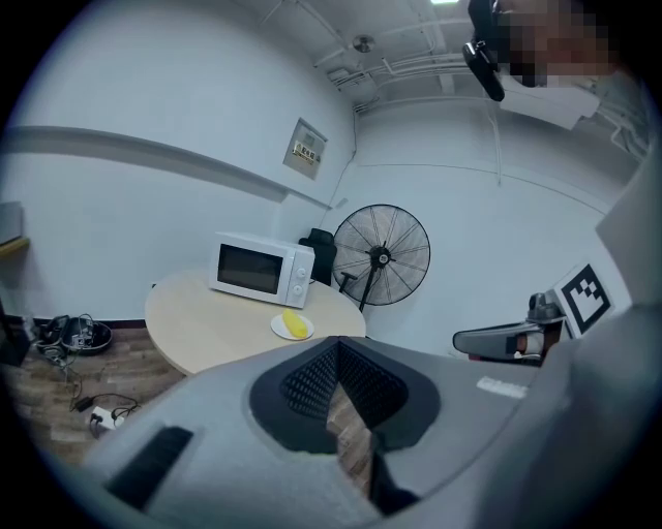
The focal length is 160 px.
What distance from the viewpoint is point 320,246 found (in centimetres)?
186.8

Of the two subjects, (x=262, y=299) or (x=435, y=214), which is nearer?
(x=262, y=299)

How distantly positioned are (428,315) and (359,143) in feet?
7.64

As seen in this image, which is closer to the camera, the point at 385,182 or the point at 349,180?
the point at 385,182

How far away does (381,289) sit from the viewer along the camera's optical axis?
125.6cm

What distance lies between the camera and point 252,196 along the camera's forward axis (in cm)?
135.5

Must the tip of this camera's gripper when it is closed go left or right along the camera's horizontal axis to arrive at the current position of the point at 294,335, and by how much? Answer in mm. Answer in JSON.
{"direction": "left", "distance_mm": 138}

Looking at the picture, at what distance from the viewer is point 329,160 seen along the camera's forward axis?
5.669 feet

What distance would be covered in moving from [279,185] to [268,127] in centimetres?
56.2

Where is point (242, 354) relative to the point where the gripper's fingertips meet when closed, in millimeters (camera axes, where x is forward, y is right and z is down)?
(230, -248, 188)

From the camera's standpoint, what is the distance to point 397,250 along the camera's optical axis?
45.91 inches

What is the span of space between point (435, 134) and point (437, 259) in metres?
1.41

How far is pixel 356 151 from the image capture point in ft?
6.19

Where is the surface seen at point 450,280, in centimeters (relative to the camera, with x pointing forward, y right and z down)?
(126.3, 108.1, 16.5)

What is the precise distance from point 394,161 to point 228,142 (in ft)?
5.56

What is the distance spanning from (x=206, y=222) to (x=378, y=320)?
6.483 feet

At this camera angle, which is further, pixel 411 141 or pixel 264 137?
pixel 411 141

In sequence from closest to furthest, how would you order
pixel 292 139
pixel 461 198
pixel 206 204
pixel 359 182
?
pixel 206 204 < pixel 461 198 < pixel 292 139 < pixel 359 182

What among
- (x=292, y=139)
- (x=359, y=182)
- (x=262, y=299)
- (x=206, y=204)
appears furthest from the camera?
(x=359, y=182)

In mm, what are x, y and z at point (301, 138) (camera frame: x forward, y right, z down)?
(1393, -352, -1326)

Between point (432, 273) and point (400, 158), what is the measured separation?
4.367 ft

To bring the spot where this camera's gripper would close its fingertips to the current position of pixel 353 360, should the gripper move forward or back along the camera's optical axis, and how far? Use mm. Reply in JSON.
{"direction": "back", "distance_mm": 20}

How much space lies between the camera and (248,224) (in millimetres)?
1406

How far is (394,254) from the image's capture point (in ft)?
3.89

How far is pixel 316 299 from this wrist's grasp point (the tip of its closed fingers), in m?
0.76

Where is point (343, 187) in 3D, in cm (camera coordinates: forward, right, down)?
(194.2, 12.4, -99.7)

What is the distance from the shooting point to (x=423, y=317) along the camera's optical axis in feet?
4.58
